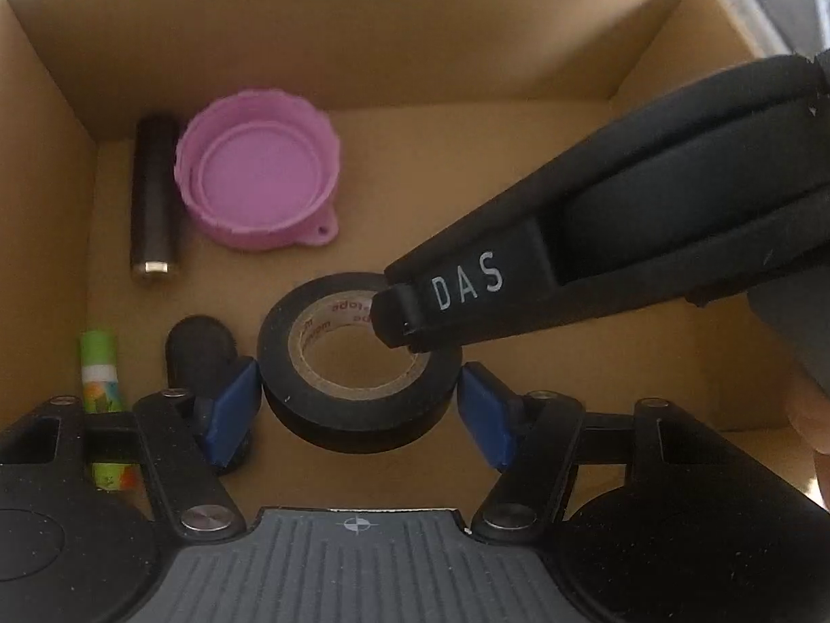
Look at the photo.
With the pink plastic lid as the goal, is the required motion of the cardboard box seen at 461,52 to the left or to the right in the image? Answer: left
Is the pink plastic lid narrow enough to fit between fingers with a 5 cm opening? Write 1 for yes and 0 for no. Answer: 0
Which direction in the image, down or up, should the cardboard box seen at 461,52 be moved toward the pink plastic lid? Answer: down
